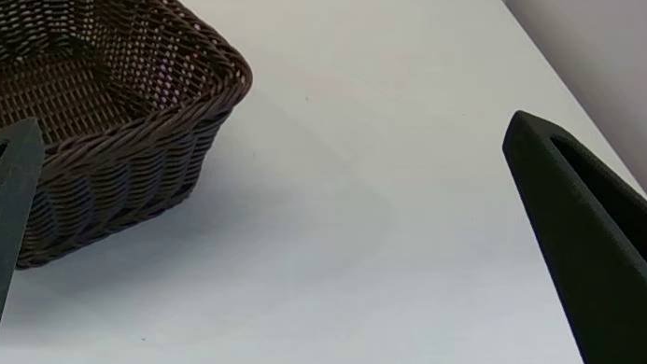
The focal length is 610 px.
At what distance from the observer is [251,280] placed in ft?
1.229

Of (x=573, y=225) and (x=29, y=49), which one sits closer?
(x=573, y=225)

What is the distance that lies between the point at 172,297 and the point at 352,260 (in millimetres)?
117

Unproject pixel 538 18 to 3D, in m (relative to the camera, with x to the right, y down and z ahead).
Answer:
(0.228, -0.179, 0.696)

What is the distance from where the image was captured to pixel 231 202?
422 mm

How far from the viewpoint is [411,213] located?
43.6 cm

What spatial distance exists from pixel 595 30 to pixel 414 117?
20.7 centimetres

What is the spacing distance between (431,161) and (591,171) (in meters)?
0.371

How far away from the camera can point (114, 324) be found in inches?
13.26

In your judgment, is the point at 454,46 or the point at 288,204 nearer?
the point at 288,204

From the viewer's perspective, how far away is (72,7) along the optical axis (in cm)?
49.6

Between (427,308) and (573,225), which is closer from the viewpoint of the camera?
(573,225)

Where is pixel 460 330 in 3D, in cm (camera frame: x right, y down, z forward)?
(7.6, 8.5, 36.9)

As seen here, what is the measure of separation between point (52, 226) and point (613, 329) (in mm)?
298

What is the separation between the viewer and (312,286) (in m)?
0.377

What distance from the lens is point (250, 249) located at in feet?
1.287

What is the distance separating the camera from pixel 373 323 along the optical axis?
364 millimetres

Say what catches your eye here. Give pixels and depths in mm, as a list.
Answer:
- dark basket (49,73): 485 mm
